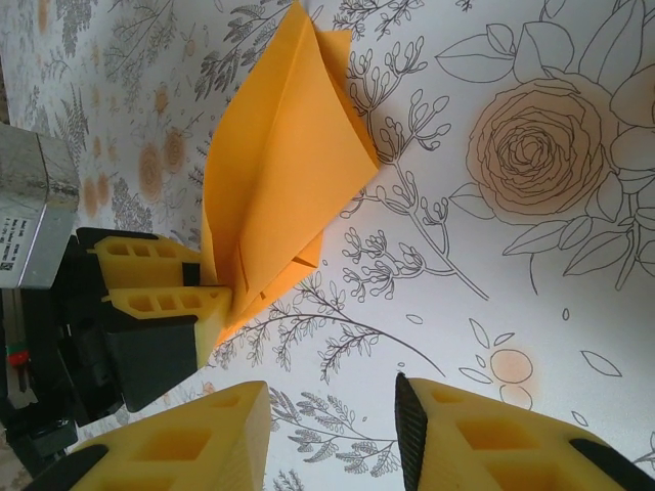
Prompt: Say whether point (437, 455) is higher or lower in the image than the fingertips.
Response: lower

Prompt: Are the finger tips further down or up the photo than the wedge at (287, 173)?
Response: down

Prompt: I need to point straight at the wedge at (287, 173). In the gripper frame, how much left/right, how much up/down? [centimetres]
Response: 1.9 centimetres to the left, 2.6 centimetres up

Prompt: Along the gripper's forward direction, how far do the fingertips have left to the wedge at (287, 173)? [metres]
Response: approximately 0.103 metres

